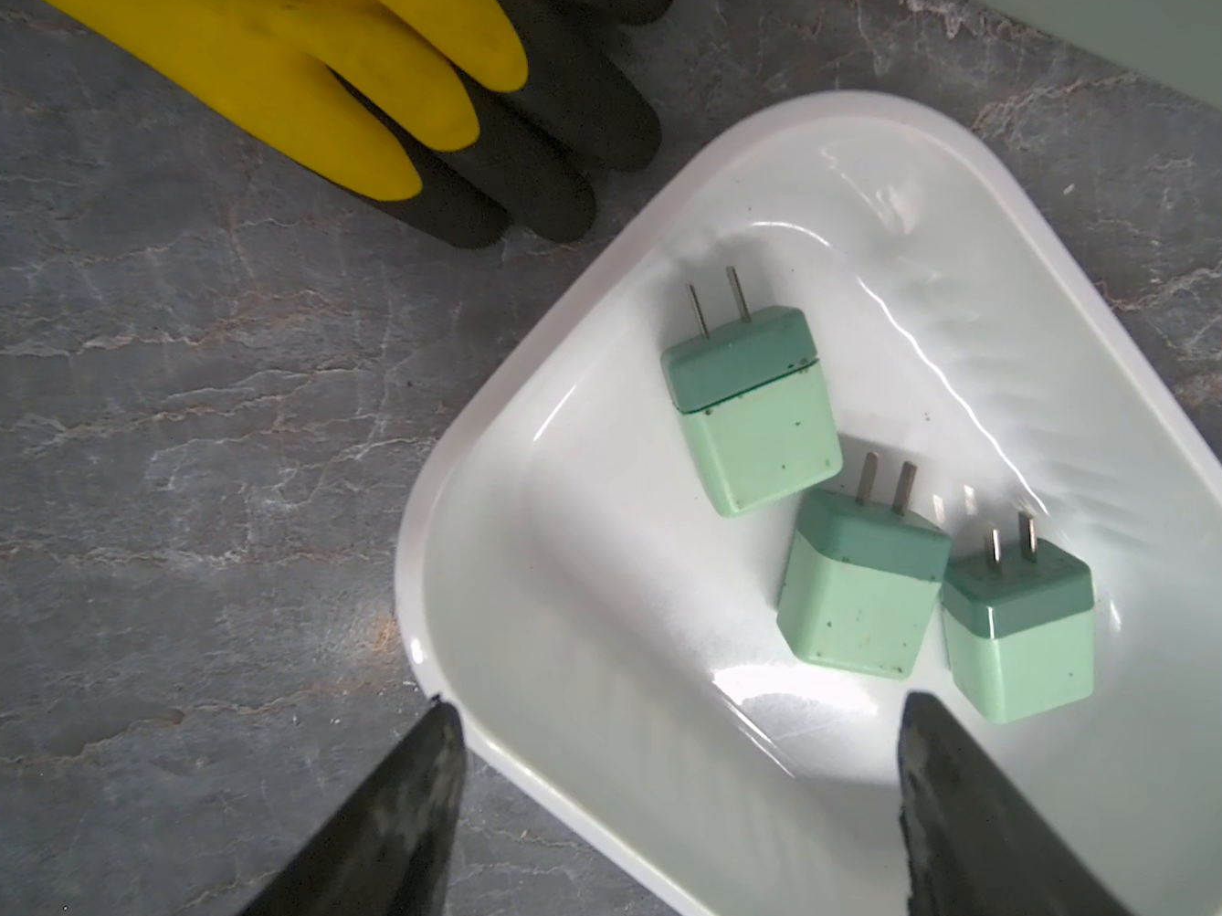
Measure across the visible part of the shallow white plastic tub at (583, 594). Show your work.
Actual size ≈ 15.9 cm
Edges: (638, 877), (1139, 354)
Size in the image = √((1139 - 638)² + (877 - 354)²) = 724 px
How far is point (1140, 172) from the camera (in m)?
0.203
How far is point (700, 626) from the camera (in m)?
0.204
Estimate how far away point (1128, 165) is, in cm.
20.2
